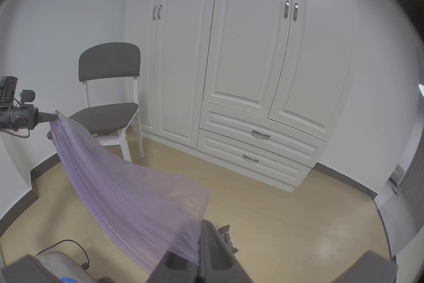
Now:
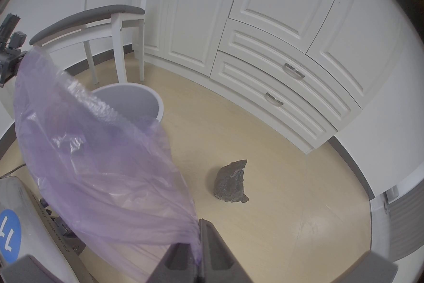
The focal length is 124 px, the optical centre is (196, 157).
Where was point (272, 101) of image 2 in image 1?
[249, 160]
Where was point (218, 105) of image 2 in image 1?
[207, 171]
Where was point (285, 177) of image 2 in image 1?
[273, 221]
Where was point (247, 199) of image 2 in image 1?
[237, 250]
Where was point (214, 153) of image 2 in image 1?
[209, 216]
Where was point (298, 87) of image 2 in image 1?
[267, 145]
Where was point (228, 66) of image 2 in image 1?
[210, 139]
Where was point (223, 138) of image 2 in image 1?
[215, 202]
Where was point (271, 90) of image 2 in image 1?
[247, 152]
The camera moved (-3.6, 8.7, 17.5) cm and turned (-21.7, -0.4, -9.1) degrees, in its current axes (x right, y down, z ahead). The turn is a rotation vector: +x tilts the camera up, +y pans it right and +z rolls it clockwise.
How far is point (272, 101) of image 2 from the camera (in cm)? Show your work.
Same point in image 1: (249, 160)
Lens distortion: too large to triangulate
Depth ≈ 58.2 cm
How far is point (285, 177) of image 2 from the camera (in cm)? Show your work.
Same point in image 1: (273, 221)
Lens distortion: too large to triangulate
Depth ≈ 52.2 cm
